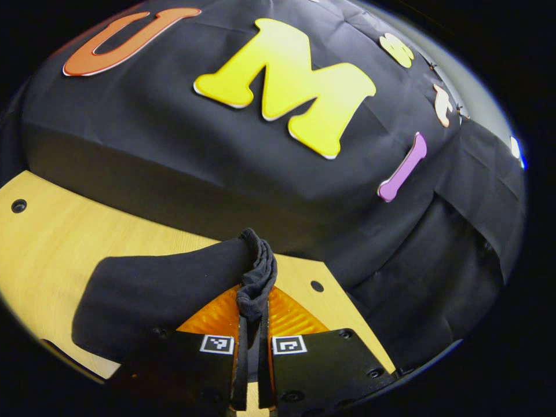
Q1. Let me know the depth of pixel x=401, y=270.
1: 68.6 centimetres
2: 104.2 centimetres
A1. 1: 68.6 centimetres

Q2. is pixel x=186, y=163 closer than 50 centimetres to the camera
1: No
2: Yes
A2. 2: Yes

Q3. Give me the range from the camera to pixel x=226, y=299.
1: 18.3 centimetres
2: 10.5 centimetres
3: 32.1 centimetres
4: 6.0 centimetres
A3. 2: 10.5 centimetres

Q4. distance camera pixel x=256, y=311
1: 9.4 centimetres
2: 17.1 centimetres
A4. 1: 9.4 centimetres

